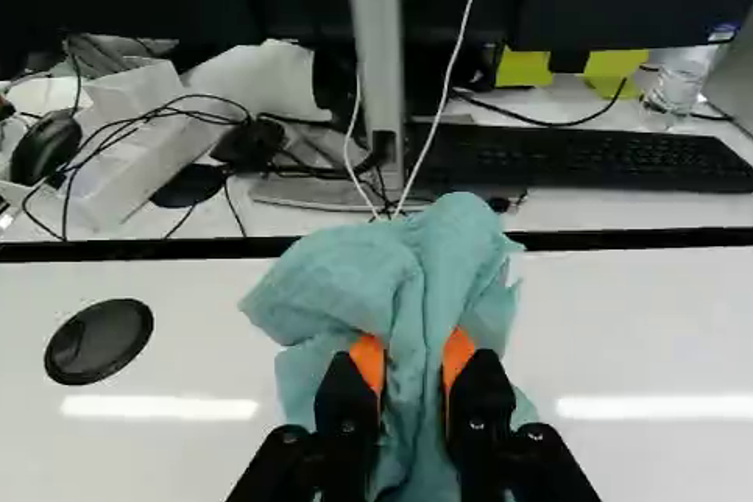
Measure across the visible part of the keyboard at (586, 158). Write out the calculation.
Physical span ≈ 40.2 cm
Opposite edges: (428, 156), (741, 160)
Span in the image = √((741 − 428)² + (160 − 156)²) = 313 px
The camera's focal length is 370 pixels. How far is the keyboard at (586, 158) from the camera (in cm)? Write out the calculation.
Distance = focal length × physical span ÷ span in the image = 370 × 40.2 ÷ 313 = 47.5 cm
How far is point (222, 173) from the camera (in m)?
0.470
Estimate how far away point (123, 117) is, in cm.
44.5
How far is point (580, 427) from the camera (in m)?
0.285
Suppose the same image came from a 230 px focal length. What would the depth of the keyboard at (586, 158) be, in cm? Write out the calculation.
Distance = focal length × physical span ÷ span in the image = 230 × 40.2 ÷ 313 = 29.5 cm
